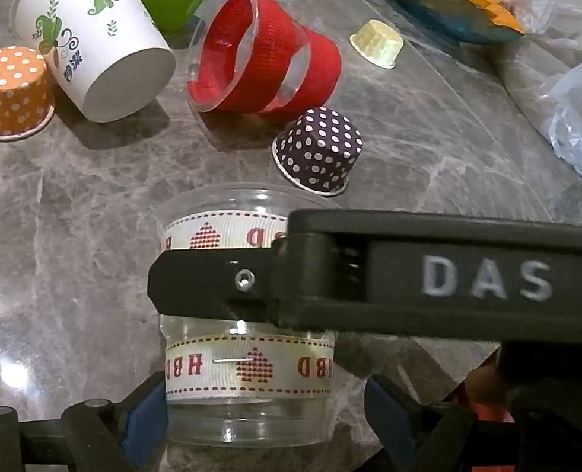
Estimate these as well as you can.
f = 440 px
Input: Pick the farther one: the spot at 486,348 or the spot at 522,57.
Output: the spot at 522,57
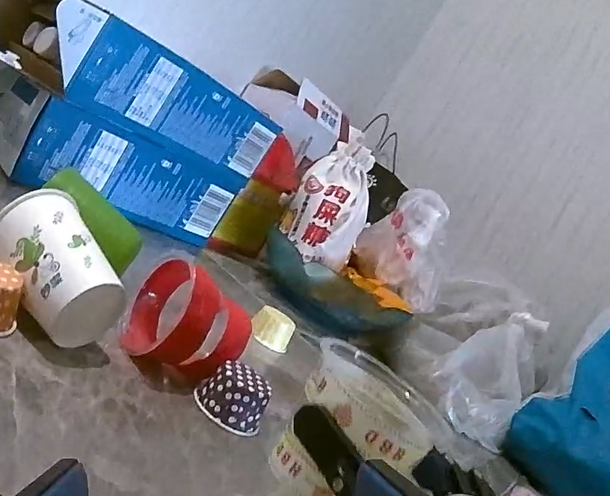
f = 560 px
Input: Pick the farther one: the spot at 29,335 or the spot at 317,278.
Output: the spot at 317,278
